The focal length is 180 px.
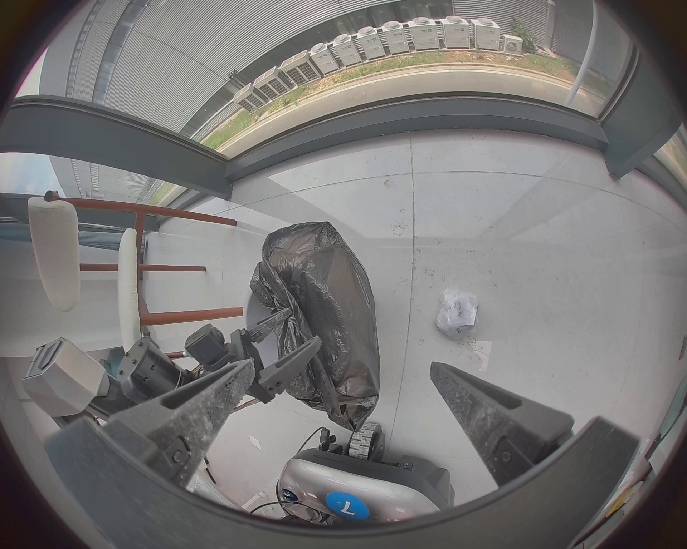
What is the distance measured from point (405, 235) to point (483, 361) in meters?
0.365

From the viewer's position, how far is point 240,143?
58.8cm

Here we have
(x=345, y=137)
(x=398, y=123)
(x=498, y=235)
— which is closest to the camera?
(x=498, y=235)

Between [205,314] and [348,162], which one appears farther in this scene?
[348,162]

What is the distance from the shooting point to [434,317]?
0.409m

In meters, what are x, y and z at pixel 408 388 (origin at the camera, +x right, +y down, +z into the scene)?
(0.171, 0.297, 0.428)

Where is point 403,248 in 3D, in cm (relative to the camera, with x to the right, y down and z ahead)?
(14.9, -6.5, 44.2)

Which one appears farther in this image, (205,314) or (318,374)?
(205,314)

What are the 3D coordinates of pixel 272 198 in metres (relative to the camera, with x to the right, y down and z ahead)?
(-0.261, -0.282, 0.634)

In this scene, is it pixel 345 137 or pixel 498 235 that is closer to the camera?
pixel 498 235

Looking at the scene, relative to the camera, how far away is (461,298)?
344mm

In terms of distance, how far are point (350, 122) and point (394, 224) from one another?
1.097 ft

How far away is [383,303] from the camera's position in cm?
46.2

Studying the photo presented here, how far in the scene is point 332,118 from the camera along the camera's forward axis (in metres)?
0.471

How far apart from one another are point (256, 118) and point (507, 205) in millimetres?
783

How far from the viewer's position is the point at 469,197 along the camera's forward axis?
1.223 ft

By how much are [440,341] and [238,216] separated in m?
0.863

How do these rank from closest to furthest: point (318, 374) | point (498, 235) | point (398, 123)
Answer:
1. point (318, 374)
2. point (498, 235)
3. point (398, 123)

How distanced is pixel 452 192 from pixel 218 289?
978 mm

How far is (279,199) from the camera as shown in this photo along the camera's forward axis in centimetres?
61.7

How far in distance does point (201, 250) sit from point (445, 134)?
1.184 metres

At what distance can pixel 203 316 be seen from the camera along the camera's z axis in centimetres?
40.3

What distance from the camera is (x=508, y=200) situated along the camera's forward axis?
33.1 centimetres
